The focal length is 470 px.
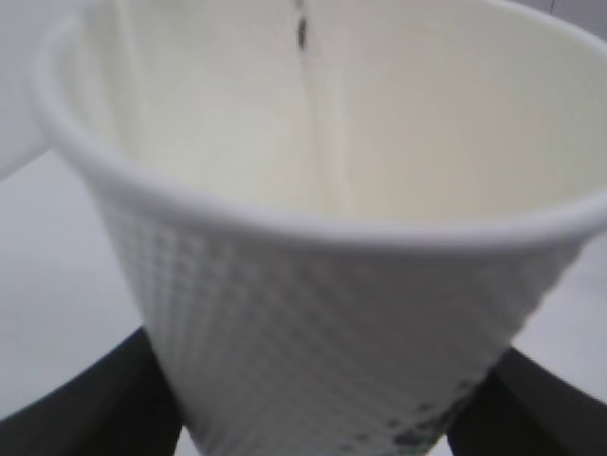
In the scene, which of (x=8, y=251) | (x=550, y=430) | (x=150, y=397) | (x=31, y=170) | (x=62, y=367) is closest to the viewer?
(x=550, y=430)

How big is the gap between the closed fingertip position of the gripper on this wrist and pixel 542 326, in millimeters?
252

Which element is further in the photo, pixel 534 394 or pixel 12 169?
pixel 12 169

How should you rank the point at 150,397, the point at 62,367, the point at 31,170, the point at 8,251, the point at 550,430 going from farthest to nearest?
the point at 31,170, the point at 8,251, the point at 62,367, the point at 150,397, the point at 550,430

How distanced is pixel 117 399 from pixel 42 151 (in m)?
0.501

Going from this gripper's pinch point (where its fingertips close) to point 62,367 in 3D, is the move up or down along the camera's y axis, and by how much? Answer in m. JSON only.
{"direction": "down", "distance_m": 0.061}

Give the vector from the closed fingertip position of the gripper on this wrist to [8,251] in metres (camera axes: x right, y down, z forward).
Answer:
(-0.235, -0.001, 0.250)

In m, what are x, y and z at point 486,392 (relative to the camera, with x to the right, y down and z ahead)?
(0.033, 0.033, 0.086)

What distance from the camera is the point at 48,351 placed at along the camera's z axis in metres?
0.292

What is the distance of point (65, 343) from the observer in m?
0.297

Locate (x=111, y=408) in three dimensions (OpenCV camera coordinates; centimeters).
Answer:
(-3.0, 3.1, 7.4)

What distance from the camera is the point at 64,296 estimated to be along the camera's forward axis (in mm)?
330

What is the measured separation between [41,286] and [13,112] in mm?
226

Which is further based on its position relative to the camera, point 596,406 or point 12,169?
point 12,169

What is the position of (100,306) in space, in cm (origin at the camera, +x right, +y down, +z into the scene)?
(-14.0, 6.4, 32.3)

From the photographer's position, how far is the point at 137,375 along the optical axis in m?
0.084

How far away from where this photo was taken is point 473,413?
9.1cm

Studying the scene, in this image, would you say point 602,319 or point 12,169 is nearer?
point 602,319

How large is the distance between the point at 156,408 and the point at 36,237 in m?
0.348

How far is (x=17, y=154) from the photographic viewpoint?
0.479 meters

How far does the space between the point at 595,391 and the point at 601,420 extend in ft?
0.823

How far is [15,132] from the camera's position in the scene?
479mm

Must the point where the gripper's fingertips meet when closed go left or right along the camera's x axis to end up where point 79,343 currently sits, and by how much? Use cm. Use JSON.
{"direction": "left", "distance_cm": 14.4}

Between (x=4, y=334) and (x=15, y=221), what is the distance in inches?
5.13

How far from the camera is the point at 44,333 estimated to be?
30.3cm

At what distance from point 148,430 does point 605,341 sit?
1.024 feet

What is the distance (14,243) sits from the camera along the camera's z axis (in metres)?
0.378
